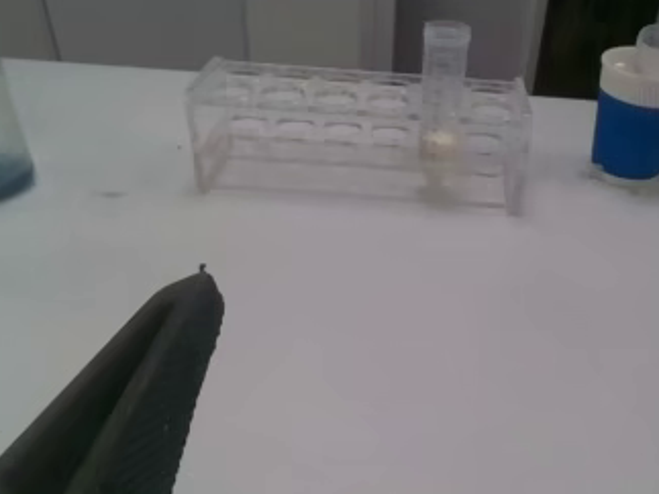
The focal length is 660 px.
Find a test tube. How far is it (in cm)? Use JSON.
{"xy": [447, 35], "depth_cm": 43.9}
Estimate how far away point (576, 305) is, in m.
0.408
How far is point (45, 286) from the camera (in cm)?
39.1
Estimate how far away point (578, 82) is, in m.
2.742
